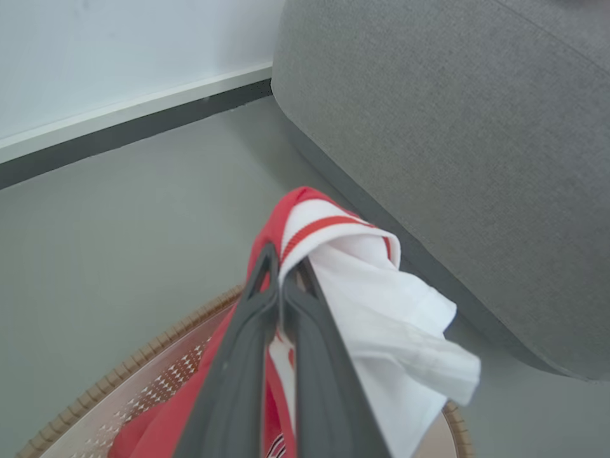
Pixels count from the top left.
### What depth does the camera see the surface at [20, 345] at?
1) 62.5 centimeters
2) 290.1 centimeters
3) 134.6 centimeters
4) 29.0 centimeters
4

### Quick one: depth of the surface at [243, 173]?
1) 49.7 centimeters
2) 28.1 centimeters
1

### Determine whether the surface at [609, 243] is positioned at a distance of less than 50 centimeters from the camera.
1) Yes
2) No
1

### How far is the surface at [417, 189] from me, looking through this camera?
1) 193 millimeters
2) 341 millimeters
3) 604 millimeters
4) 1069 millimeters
2

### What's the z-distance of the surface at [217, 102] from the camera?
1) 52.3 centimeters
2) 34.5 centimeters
1

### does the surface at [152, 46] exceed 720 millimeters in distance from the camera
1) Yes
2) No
2

